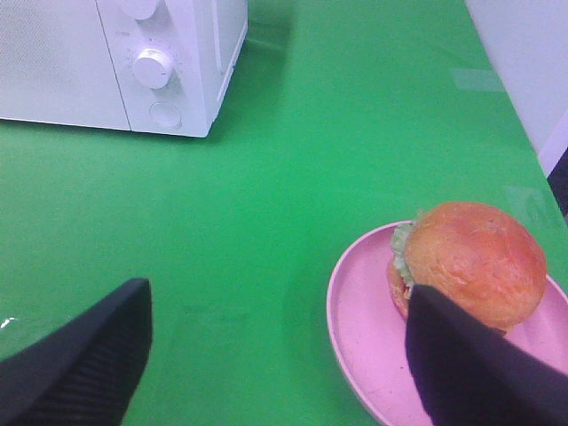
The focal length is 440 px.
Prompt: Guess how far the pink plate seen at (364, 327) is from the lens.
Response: 37.0 cm

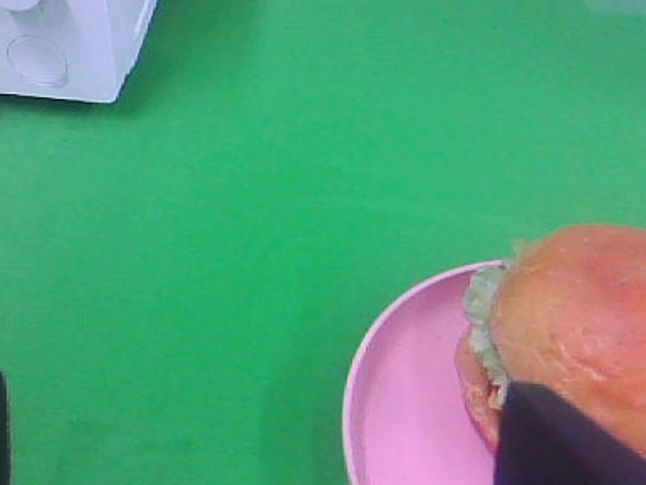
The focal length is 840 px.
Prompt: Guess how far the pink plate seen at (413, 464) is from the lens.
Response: 37.6 cm

